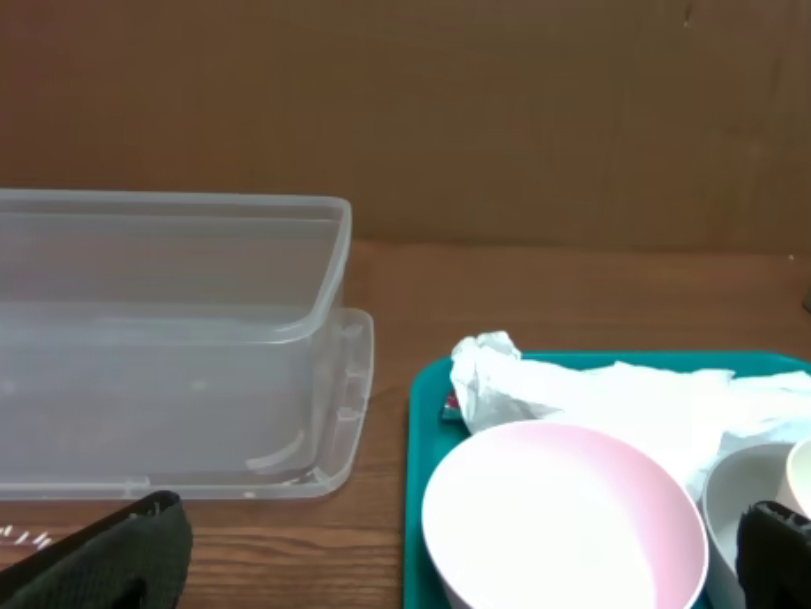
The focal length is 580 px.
Need the left-right offset of the pink bowl at (558,528) wrt the fingertips. No need to be exact. Answer: right by 0.05 m
In gripper-forward terms, how far away is the pink bowl at (558,528) from the tips? No need to be exact. Answer: 0.14 m
In the hand cam, gripper up or down to aim squarely at the pink bowl at (558,528)? Answer: down
